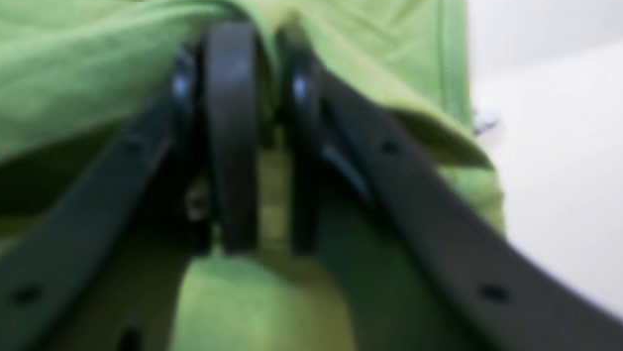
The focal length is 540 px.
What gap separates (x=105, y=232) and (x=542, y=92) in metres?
0.19

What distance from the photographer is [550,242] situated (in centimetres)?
20.3

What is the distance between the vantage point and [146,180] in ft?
0.25

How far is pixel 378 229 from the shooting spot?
0.07 meters

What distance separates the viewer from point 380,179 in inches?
3.02

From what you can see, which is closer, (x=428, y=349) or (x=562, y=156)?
(x=428, y=349)

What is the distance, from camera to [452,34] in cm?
20.2

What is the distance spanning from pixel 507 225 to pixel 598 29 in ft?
0.31

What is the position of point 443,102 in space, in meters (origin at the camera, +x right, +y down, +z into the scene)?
(0.047, -0.027, 0.197)

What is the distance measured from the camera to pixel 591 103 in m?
0.22

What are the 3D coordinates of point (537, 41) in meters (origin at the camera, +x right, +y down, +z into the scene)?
(0.088, -0.053, 0.215)

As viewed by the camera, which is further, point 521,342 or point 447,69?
point 447,69

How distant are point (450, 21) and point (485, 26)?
0.052 ft

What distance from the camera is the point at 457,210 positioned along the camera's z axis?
0.07m

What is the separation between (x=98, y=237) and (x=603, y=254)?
194 millimetres

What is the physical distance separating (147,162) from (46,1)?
0.11 meters

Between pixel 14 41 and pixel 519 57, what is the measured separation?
0.18 m

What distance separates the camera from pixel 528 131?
0.21 meters

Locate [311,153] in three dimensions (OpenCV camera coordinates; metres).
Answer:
(0.000, -0.004, 0.092)

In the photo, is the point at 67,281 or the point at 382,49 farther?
the point at 382,49

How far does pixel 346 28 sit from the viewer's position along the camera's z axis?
7.51 inches
